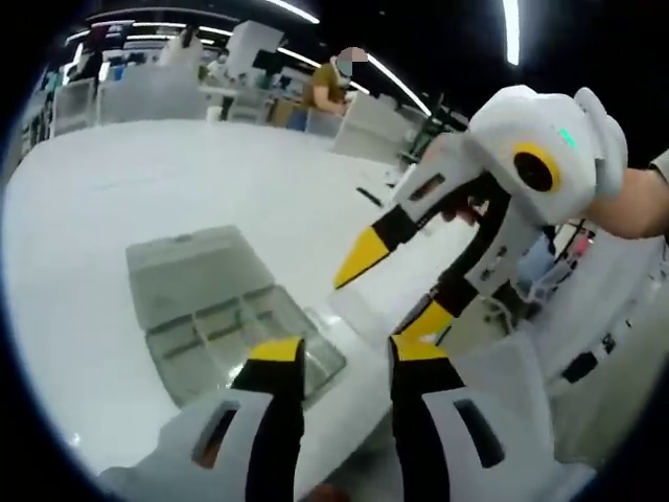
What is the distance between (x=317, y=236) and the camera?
430 millimetres

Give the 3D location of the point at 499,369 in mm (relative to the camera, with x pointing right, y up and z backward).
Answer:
(177, -144, -176)

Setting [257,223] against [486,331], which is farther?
[486,331]

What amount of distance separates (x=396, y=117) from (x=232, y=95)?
6.905 feet

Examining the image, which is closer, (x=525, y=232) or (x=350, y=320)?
(x=525, y=232)

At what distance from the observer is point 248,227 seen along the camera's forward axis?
14.24 inches

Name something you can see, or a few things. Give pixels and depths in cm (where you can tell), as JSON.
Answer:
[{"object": "box", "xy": [232, 326], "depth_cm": 21.4}, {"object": "person", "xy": [332, 84]}, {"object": "white table", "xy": [157, 188], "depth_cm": 31.7}]

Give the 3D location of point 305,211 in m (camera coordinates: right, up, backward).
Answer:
(-0.085, 0.071, -0.487)

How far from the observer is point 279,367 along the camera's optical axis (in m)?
0.075

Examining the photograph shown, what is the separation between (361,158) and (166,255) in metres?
1.247

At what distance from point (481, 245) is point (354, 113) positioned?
112.4 cm

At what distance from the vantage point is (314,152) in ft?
3.093

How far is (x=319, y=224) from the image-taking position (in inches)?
18.46

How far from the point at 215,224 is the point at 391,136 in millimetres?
1389

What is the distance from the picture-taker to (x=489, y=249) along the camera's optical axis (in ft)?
0.373

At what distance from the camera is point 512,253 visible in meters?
0.110

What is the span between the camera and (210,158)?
500mm

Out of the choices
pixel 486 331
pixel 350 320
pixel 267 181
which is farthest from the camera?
pixel 486 331
